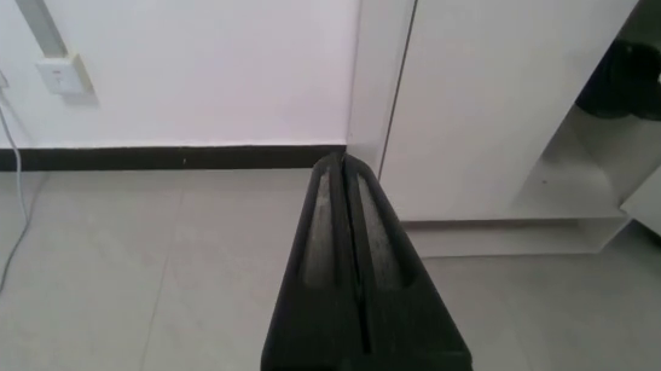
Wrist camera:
The direct distance between the surface at [39, 341] and the surface at [254, 53] works out to 681 mm.
Measured from the camera, the surface at [152, 212] is 881 mm away.
The actual distance between the surface at [152, 212] and the surface at [415, 117] is close to 637 mm.
The surface at [77, 44] is at a depth of 727 mm.
